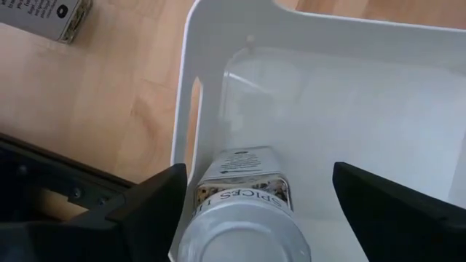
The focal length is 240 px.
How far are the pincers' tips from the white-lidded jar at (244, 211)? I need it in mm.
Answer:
35 mm
